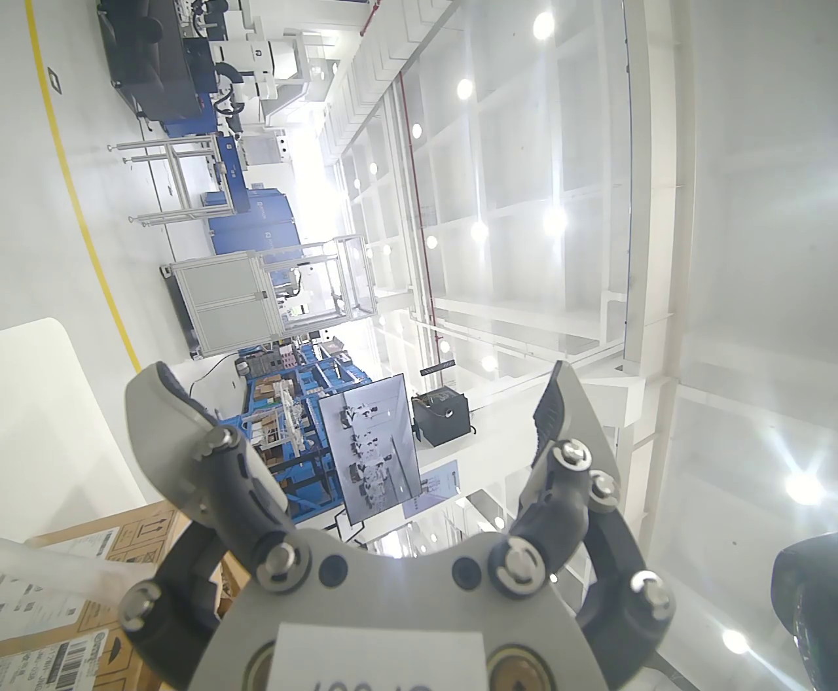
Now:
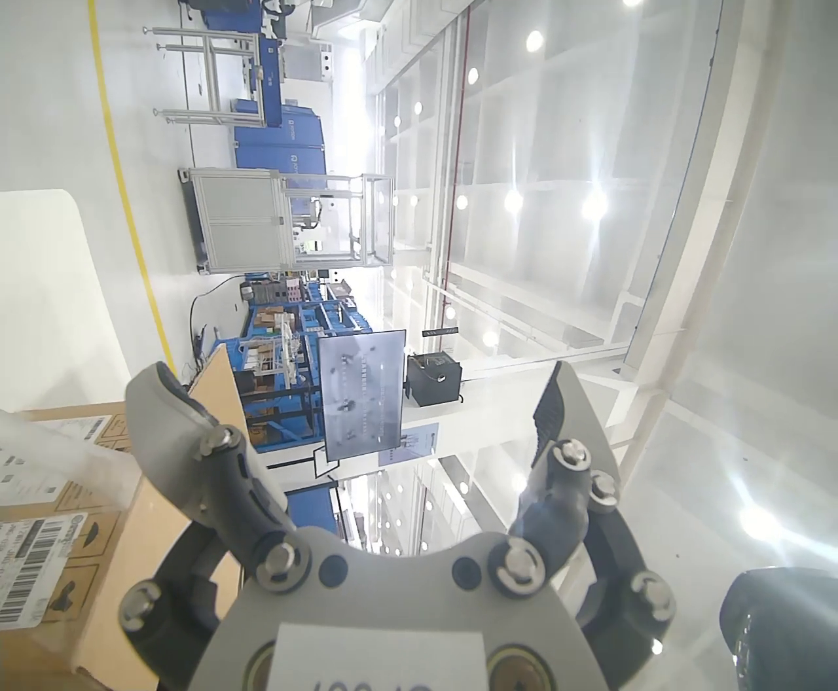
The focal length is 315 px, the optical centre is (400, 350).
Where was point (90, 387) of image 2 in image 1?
[96, 501]
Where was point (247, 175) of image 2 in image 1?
[225, 260]
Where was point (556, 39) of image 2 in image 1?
[484, 82]
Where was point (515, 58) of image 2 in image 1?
[451, 107]
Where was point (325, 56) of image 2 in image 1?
[280, 140]
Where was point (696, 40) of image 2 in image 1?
[609, 53]
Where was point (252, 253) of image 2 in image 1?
[241, 330]
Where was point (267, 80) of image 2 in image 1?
[230, 172]
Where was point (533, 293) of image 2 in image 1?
[519, 311]
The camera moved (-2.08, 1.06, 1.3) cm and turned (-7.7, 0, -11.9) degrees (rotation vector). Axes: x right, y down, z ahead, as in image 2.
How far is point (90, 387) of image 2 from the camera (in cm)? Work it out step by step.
Match in image 1: (96, 501)
Lens distortion: too large to triangulate
Estimated depth ~ 39.2 cm
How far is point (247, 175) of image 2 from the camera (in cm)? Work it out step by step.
Match in image 1: (225, 260)
Lens distortion: small
Without the rotation = (225, 260) rotated by (7.7, 0, 11.9) degrees = (243, 175)
Shift in x = 243 - 247 = -4 px, too small to triangulate
Estimated depth ~ 268.6 cm
